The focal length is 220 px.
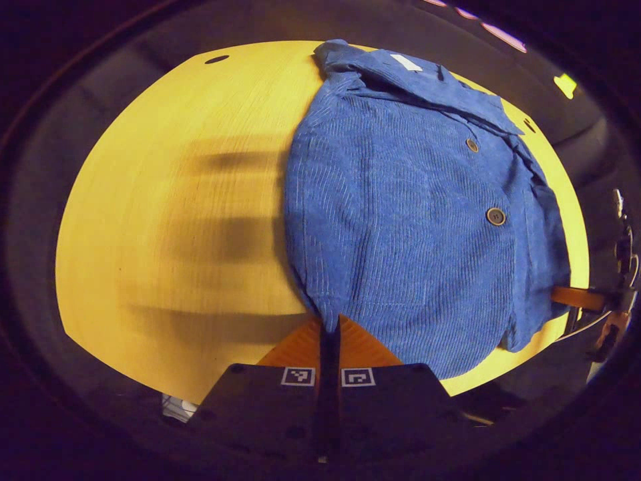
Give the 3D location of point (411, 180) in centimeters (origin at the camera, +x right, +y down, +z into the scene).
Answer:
(8.2, -6.3, 17.5)

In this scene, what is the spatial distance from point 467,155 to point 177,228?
0.316 m

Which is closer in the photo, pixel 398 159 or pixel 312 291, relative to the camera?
pixel 312 291

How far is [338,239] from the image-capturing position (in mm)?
156

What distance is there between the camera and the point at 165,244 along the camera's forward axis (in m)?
0.152

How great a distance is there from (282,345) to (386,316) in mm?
81

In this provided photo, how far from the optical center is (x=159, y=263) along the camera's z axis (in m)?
0.147

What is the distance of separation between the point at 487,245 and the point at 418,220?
77mm

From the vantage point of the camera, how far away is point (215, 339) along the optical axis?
5.43 inches

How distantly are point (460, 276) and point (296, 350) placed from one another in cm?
14.6

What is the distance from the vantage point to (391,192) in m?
0.169

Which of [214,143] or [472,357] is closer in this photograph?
[472,357]

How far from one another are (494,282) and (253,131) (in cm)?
29.0

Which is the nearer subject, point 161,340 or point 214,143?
point 161,340

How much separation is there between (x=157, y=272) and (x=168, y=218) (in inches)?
2.16

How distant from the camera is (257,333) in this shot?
142mm

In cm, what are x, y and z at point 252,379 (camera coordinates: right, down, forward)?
(-2.9, 6.5, 6.8)

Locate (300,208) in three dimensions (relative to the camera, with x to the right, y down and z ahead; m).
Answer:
(-0.014, -0.027, 0.154)

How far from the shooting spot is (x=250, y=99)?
203 millimetres

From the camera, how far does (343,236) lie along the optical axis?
0.517 ft

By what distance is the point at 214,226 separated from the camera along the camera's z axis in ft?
0.521
